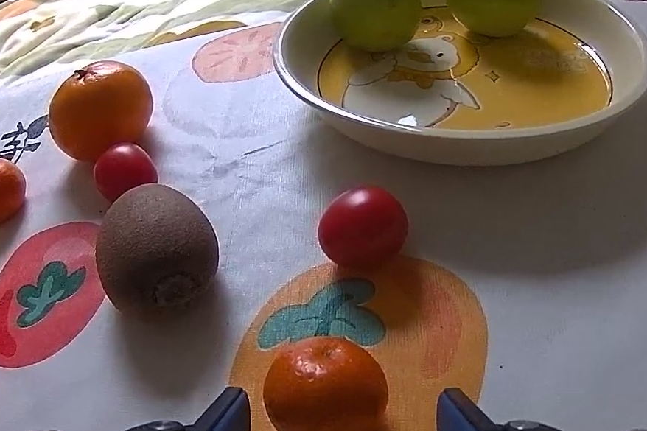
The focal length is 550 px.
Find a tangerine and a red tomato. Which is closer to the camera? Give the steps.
Tangerine: at (325, 393), depth ≈ 15.1 cm
Red tomato: at (366, 223), depth ≈ 20.0 cm
Compare the depths: 15.1 < 20.0
Closer: tangerine
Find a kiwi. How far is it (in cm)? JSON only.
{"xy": [157, 244], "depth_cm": 19.4}
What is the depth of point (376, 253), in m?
0.202
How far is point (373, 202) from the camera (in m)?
0.202
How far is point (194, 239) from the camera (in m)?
0.197
